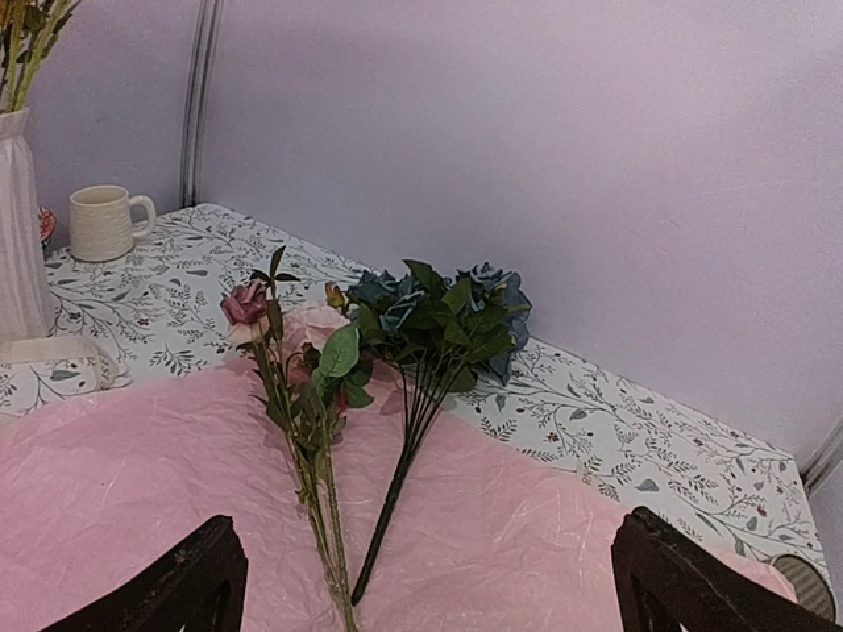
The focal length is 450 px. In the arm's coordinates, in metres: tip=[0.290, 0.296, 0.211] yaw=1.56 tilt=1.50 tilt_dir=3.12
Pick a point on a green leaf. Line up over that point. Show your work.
Green leaf: pixel (340, 354)
Where the gripper would land: below the image
Gap right in the image: about -0.046 m
Gap up in the image: about 0.268 m
Image right, in the arm's axes = (cos(yaw), sin(yaw)) = (cos(1.56), sin(1.56)) = (0.011, 1.000)
Image up, in the arm's axes = (-sin(yaw), cos(yaw)) = (-1.000, 0.011)
Move = gap right * image right + gap up * image up = -0.046 * (0.011, 1.000) + 0.268 * (-1.000, 0.011) = (-0.269, -0.043) m
New position = tip + move = (0.290, 0.296) + (-0.269, -0.043) = (0.021, 0.253) m
Length of the move = sqrt((-0.269)^2 + (-0.043)^2) = 0.272 m
Already lined up (within 0.02 m)? 0.272 >= 0.02, so no
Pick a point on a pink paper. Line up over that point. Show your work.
Pink paper: pixel (498, 543)
Where the gripper would land: below the image
Gap right in the image: about 0.098 m
Gap up in the image: about 0.127 m
Image right, in the arm's axes = (cos(yaw), sin(yaw)) = (cos(1.56), sin(1.56)) = (0.011, 1.000)
Image up, in the arm's axes = (-sin(yaw), cos(yaw)) = (-1.000, 0.011)
Move = gap right * image right + gap up * image up = 0.098 * (0.011, 1.000) + 0.127 * (-1.000, 0.011) = (-0.126, 0.099) m
New position = tip + move = (0.290, 0.296) + (-0.126, 0.099) = (0.164, 0.395) m
Length of the move = sqrt((-0.126)^2 + 0.099^2) = 0.160 m
Already lined up (within 0.02 m)? 0.160 >= 0.02, so no
